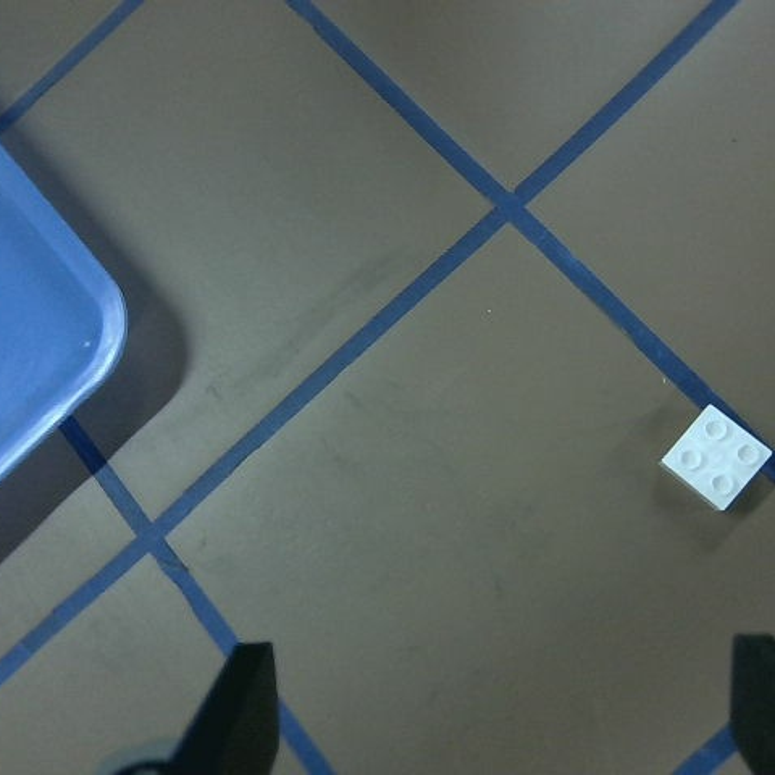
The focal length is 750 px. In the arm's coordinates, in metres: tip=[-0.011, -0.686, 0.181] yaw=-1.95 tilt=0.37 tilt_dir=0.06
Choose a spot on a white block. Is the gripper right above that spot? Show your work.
White block: at (716, 459)
Spot straight below the gripper: (539, 612)
Gap right in the image ≈ 0.076 m
Gap up in the image ≈ 0.061 m
Image right, in the arm's axes = (cos(yaw), sin(yaw)) = (cos(-1.95), sin(-1.95)) = (-0.370, -0.929)
Image up, in the arm's axes = (-sin(yaw), cos(yaw)) = (0.929, -0.370)
Move = gap right × image right + gap up × image up = 0.076 × (-0.370, -0.929) + 0.061 × (0.929, -0.370) = (0.029, -0.093) m
Target = tip + move = (-0.011, -0.686) + (0.029, -0.093) = (0.018, -0.779) m
Length of the move = √(0.029² + (-0.093)²) = 0.097 m
Lined up (within 0.02 m)? 0.097 ≥ 0.02, so no
